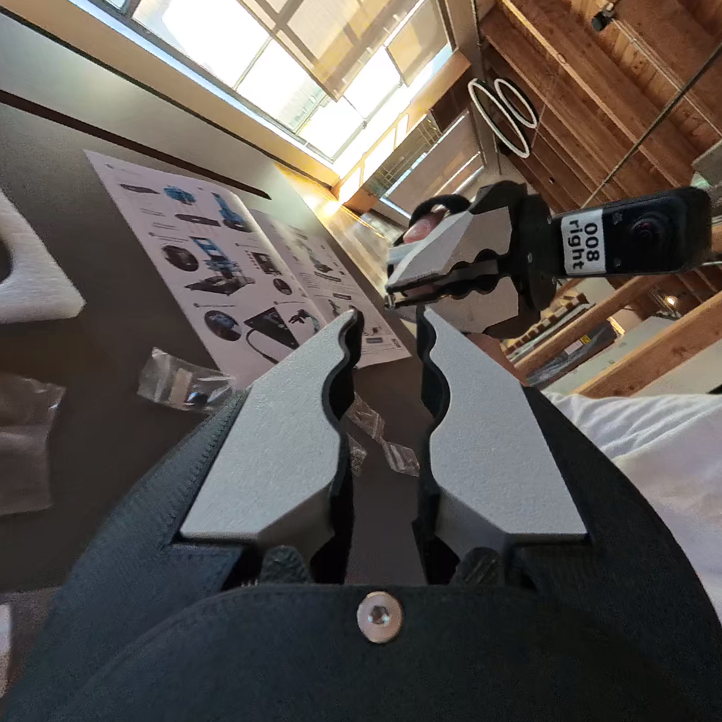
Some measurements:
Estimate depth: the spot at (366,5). 163 inches
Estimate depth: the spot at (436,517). 3 inches
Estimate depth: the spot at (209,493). 3 inches
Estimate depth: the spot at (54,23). 104 inches
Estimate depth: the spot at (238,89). 165 inches
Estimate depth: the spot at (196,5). 130 inches
